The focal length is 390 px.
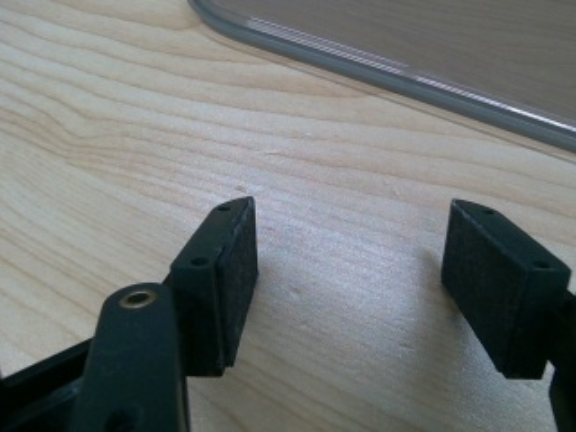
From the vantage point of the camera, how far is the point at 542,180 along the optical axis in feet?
0.38

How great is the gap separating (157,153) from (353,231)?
0.07 metres

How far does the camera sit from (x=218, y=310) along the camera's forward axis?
66 mm

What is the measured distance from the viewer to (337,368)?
0.311 ft

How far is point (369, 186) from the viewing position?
12.0 centimetres

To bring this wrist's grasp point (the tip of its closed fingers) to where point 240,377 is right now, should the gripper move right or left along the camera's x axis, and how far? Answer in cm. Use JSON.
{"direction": "left", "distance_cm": 2.9}

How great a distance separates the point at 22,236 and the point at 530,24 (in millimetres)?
198

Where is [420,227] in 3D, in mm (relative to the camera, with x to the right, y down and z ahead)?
(39, 3, 112)

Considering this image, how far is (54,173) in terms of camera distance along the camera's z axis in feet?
0.43

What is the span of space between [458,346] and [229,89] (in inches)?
4.45

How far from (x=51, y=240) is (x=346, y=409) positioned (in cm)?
9.4

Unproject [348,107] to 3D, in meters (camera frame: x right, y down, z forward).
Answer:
(0.021, -0.038, 0.137)

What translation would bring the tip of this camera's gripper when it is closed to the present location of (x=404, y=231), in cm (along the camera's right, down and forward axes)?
(1.6, -0.2, 0.0)

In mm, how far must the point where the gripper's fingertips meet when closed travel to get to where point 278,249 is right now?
21

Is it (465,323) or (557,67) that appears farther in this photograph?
(557,67)

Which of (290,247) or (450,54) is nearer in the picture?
(290,247)

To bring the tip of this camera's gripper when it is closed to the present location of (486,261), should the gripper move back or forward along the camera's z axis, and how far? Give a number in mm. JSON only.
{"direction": "back", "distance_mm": 43}

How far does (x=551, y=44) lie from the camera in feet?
0.48

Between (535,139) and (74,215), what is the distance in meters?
0.15

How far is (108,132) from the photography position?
0.14 m

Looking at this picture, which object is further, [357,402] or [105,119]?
[105,119]

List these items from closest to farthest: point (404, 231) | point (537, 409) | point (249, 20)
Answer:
point (537, 409) < point (404, 231) < point (249, 20)

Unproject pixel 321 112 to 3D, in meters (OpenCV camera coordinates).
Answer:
(0.012, -0.036, 0.136)

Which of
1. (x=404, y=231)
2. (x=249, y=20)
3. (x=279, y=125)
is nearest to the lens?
(x=404, y=231)

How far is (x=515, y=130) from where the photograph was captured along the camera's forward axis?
12.7 centimetres

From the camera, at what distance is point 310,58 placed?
14.8 cm

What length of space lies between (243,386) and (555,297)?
70 millimetres
